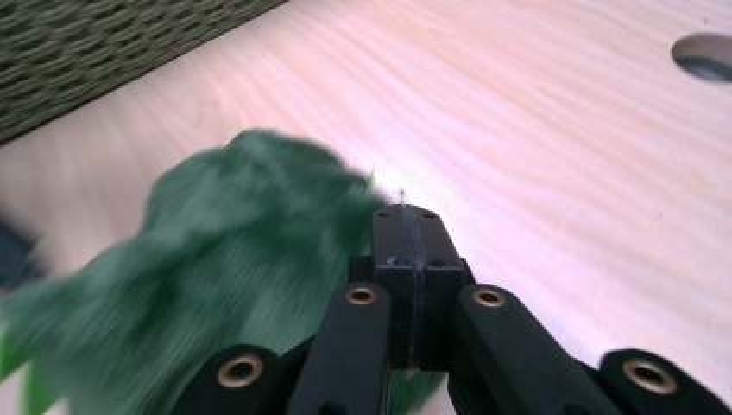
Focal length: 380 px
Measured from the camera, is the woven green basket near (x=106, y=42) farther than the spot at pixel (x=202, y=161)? Yep.
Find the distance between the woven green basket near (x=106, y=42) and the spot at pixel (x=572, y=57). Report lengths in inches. The woven green basket near (x=106, y=42) and the spot at pixel (x=572, y=57) are 13.3 inches apart.
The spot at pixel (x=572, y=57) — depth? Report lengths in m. The range from the camera to the spot at pixel (x=572, y=57) is 0.254 metres.
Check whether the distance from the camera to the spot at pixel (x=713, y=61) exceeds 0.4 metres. Nope.
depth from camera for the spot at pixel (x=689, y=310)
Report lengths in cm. In this image, the depth of the spot at pixel (x=689, y=310) is roughly 16.3 centimetres.
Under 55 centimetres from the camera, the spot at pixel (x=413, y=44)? Yep.
